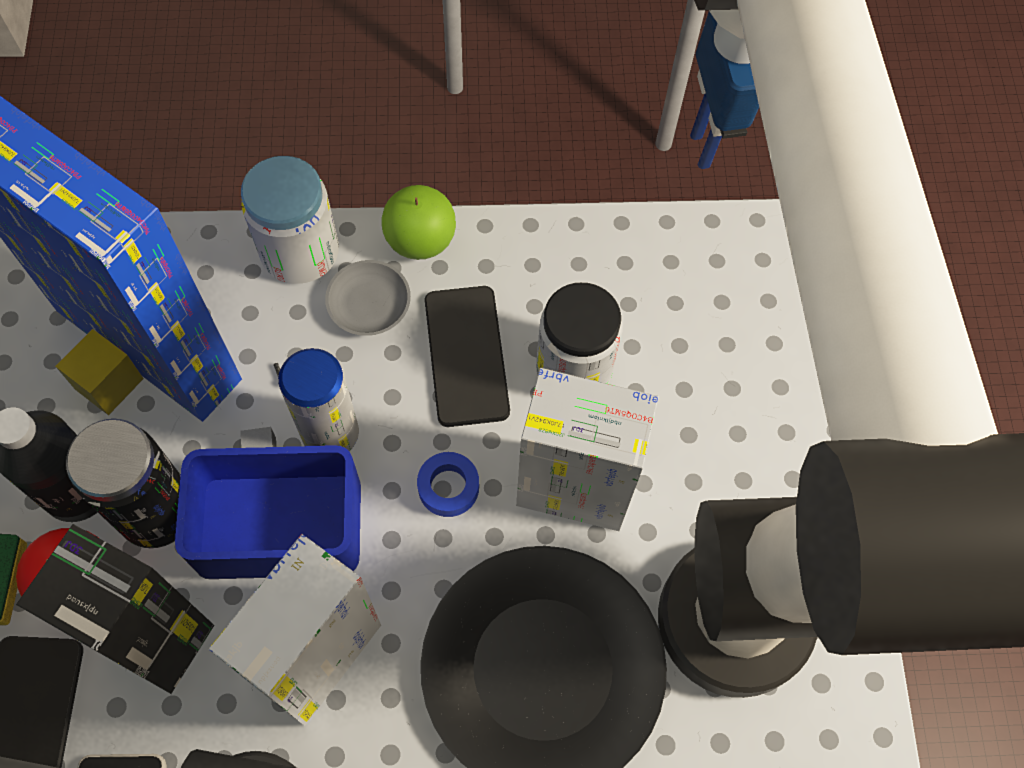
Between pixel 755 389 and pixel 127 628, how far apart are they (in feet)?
1.958

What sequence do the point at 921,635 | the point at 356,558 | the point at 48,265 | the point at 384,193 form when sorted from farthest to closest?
the point at 384,193, the point at 356,558, the point at 48,265, the point at 921,635

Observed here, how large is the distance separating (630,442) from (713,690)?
0.795ft

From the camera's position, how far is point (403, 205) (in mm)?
1090

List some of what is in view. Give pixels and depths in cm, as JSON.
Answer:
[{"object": "jar", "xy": [289, 219], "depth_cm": 102.5}, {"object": "bin", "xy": [266, 507], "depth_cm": 103.5}]

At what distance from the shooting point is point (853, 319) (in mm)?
588

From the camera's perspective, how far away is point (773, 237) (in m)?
1.158

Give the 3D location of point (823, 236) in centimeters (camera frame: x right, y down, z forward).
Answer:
(16.8, -8.0, 62.4)

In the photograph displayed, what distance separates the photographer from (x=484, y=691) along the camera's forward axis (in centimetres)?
97.4

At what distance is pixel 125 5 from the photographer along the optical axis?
6.874 feet

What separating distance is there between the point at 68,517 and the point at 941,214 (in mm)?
1511

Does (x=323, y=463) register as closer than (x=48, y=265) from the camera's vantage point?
No

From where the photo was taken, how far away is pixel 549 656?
3.237 ft

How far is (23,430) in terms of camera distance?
2.941ft

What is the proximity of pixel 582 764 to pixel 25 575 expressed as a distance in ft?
1.577

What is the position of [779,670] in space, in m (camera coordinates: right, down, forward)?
(0.221, 0.237, 0.955)

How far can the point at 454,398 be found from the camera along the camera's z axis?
1075 mm
